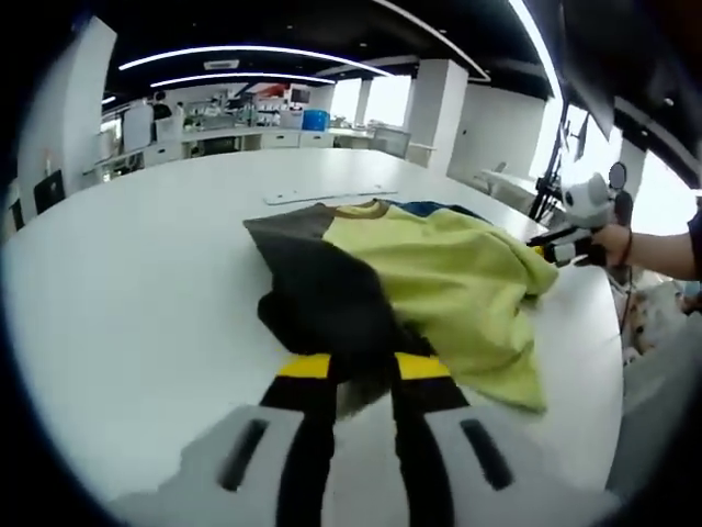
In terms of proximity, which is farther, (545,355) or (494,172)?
(494,172)

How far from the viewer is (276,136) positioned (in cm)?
194.9

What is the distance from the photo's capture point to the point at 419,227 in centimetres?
35.0

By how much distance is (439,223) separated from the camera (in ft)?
1.05

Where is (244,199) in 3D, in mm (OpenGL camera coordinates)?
(-202, 102, -357)

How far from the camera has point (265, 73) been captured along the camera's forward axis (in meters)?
4.45

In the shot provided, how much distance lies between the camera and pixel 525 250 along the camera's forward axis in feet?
0.68

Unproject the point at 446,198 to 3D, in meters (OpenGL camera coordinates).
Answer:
(0.229, 0.158, -0.571)

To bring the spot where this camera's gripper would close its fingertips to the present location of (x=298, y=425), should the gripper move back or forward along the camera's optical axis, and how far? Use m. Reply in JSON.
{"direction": "back", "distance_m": 0.067}

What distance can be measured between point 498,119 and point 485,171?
9.932 feet

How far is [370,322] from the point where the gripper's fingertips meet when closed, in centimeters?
1.7

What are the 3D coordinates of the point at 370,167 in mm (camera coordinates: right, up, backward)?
(32, 295, -717)

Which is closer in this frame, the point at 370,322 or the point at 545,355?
the point at 370,322

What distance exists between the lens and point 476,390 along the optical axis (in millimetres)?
135

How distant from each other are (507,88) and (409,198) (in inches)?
209.30

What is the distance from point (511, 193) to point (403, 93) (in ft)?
14.25

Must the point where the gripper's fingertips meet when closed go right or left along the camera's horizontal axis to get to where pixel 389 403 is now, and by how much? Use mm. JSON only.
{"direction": "right", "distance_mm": 21}

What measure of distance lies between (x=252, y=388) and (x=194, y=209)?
1.053 feet

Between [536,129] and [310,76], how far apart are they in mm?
6268

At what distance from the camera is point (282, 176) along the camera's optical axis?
1.642ft

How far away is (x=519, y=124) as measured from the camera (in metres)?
3.33

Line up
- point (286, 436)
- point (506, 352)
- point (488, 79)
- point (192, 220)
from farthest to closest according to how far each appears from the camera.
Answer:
1. point (488, 79)
2. point (192, 220)
3. point (506, 352)
4. point (286, 436)

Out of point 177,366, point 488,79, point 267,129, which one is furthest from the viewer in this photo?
point 488,79

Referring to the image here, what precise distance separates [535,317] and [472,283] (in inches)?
4.93

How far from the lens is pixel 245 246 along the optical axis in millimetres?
244

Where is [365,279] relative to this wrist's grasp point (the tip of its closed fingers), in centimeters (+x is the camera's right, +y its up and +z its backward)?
(0.6, 3.7, -2.0)

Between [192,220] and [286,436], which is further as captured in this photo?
[192,220]
